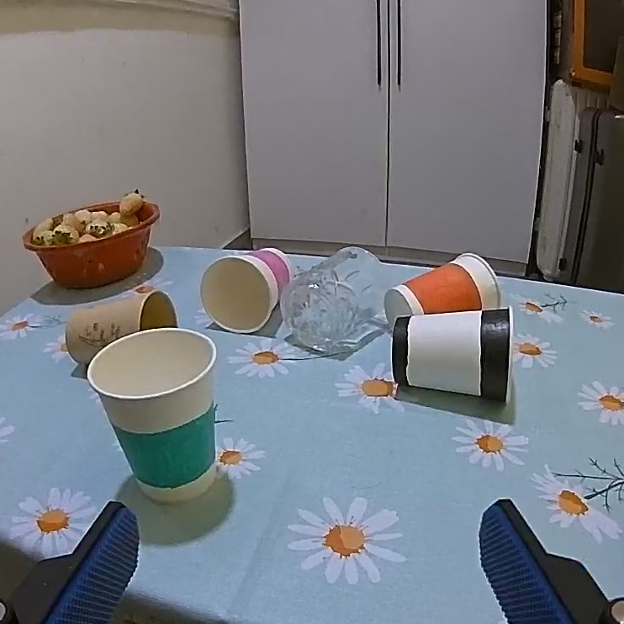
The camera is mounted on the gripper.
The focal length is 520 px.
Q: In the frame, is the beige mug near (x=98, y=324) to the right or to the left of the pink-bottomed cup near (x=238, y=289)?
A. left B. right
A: A
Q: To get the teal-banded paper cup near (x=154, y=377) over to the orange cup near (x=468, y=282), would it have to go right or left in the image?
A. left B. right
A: B
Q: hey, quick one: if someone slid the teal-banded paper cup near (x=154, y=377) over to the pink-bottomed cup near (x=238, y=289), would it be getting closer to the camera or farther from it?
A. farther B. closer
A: A
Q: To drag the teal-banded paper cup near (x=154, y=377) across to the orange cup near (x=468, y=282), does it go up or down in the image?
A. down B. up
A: B
